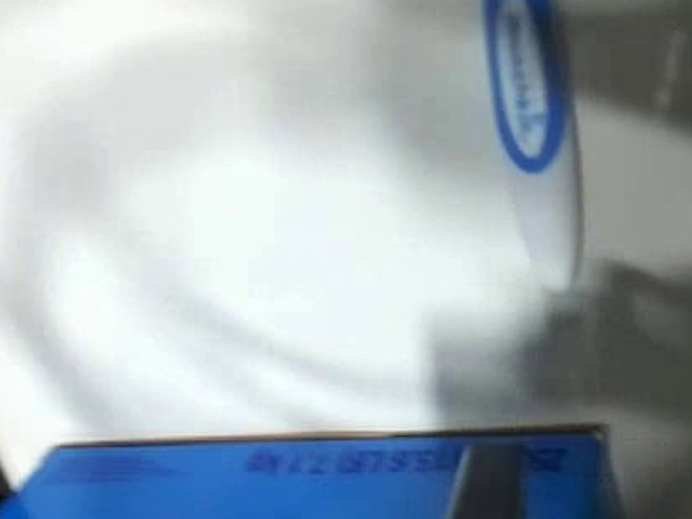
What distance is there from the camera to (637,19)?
0.882ft

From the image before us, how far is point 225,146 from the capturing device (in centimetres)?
31.6

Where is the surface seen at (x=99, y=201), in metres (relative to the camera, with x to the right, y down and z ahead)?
(-0.060, -0.014, 0.334)

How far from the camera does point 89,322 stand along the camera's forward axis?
0.354m

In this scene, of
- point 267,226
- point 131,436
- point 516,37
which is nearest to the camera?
point 516,37

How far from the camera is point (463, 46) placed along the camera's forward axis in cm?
28.1

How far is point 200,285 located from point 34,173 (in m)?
0.048

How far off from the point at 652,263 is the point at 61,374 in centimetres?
16.9

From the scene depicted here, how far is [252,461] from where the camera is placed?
338 mm

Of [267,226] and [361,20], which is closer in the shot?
[361,20]

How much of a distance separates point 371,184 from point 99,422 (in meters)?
0.116

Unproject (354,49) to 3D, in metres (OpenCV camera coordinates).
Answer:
(0.003, -0.048, 0.292)

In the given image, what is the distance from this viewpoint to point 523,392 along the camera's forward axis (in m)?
0.321

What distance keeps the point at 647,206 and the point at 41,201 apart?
0.508 feet

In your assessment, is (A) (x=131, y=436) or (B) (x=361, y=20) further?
(A) (x=131, y=436)

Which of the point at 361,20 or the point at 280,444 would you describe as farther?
the point at 280,444

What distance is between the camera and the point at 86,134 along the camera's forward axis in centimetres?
32.7

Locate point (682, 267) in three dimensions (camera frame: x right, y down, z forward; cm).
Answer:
(8.1, 0.1, 29.1)

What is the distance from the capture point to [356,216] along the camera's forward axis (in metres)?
0.313

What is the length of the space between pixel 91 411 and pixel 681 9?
0.201 metres

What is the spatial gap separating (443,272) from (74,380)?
0.378ft

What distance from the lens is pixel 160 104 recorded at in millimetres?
316

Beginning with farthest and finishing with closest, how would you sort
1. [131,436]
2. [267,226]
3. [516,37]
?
[131,436]
[267,226]
[516,37]
